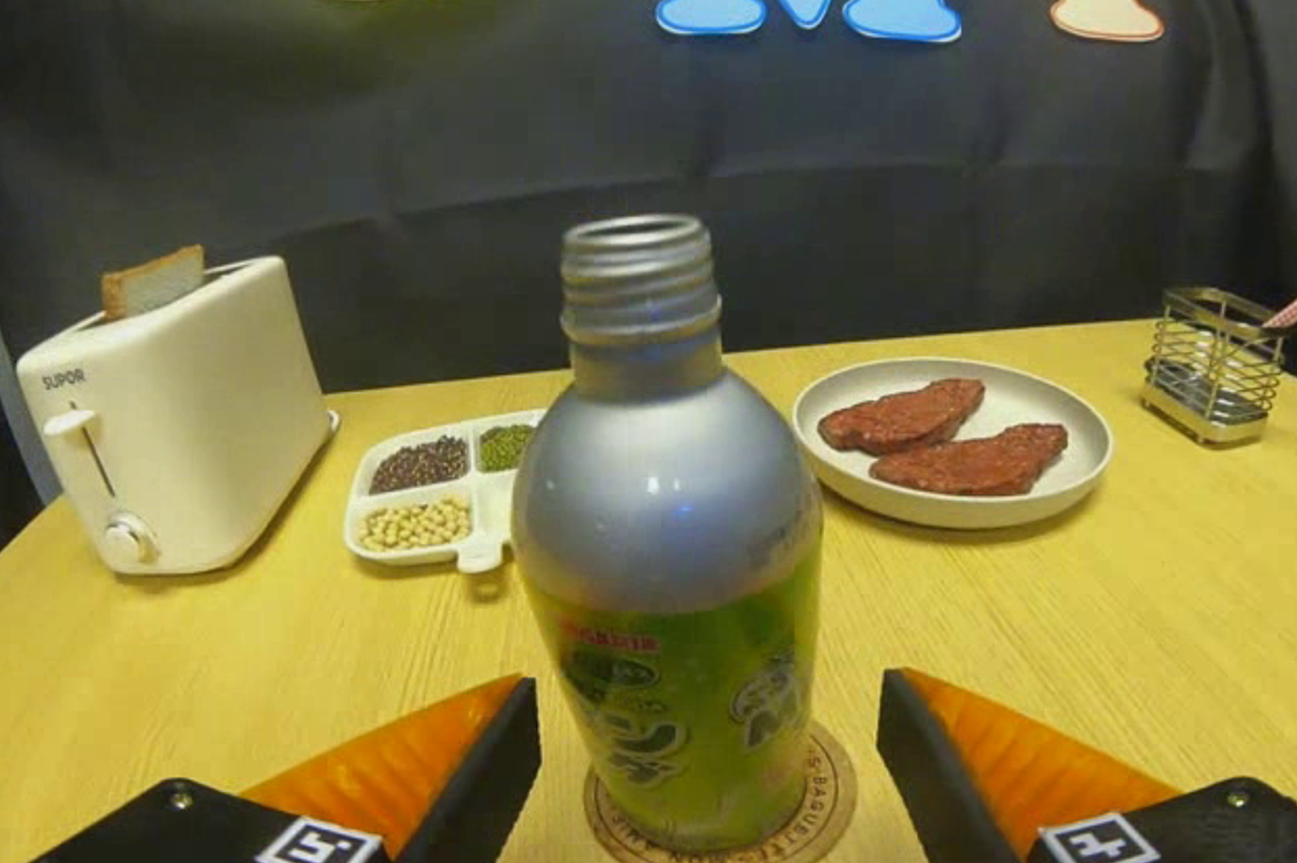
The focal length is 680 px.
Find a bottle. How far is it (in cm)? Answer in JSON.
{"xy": [672, 559], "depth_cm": 10.6}
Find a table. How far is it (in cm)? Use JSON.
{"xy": [1235, 622], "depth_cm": 23.8}
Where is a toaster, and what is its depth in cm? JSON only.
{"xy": [178, 409], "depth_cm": 26.3}
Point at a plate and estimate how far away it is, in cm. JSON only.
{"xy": [941, 509], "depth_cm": 31.8}
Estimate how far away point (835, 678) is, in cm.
24.6
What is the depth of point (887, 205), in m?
0.67
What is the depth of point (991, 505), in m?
0.31
